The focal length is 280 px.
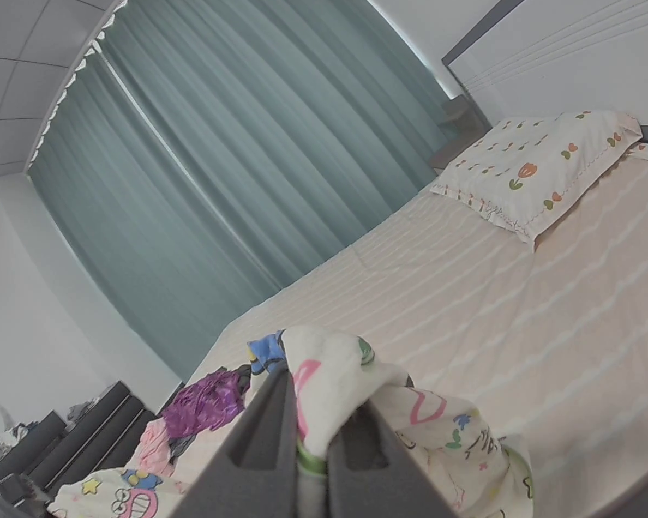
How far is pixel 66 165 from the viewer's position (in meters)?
1.88

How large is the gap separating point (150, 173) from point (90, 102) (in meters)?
0.90

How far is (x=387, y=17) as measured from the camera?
1.24m

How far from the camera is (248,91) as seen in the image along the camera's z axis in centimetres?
151.5

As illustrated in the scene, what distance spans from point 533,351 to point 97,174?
278.5cm

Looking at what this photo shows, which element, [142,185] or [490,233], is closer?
[490,233]

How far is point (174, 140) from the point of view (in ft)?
5.53

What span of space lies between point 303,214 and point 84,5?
7.505ft

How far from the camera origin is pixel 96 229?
2080 mm

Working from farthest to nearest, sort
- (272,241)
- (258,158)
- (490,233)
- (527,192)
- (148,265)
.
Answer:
(148,265), (272,241), (258,158), (490,233), (527,192)

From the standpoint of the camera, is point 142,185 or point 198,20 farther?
point 142,185

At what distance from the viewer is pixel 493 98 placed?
939 mm

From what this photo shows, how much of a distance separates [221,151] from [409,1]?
1399 millimetres

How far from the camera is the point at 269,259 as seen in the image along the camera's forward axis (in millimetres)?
1947

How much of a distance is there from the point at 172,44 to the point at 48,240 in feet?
7.29

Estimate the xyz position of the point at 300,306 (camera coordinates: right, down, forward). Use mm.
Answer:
(-101, 211, 1257)

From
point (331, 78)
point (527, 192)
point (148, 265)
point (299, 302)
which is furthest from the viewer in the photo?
point (148, 265)

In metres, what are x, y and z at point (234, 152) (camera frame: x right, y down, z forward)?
(-0.577, -0.677, 1.681)

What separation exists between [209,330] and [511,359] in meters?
2.35

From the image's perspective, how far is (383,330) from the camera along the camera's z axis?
0.69 meters

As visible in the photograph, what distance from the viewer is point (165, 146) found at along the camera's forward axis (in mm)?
1705

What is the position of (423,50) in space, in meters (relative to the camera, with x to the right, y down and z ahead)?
(0.558, -1.086, 1.214)
